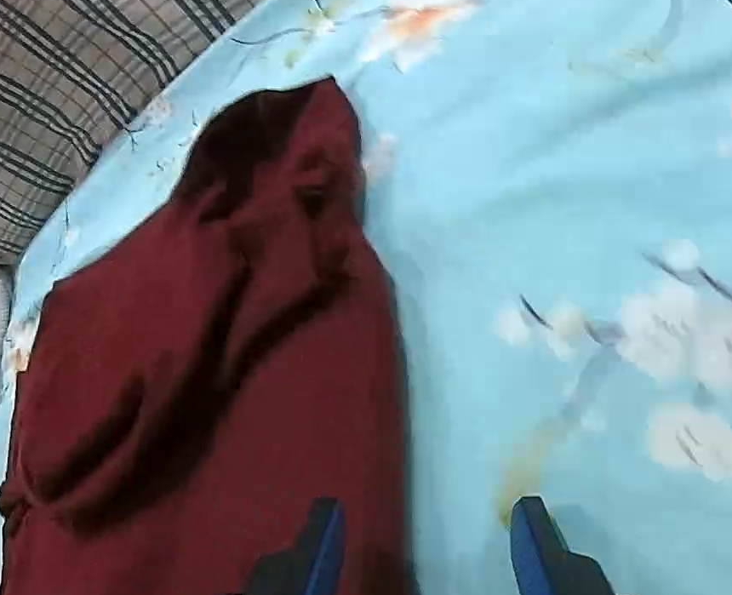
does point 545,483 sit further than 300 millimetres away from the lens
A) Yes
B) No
B
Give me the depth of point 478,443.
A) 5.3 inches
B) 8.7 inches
A
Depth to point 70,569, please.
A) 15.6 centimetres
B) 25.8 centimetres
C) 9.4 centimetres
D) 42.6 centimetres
B
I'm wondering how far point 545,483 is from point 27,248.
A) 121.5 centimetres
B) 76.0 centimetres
B
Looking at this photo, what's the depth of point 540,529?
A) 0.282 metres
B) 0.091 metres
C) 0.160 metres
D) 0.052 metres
B
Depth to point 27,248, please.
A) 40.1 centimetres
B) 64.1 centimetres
B
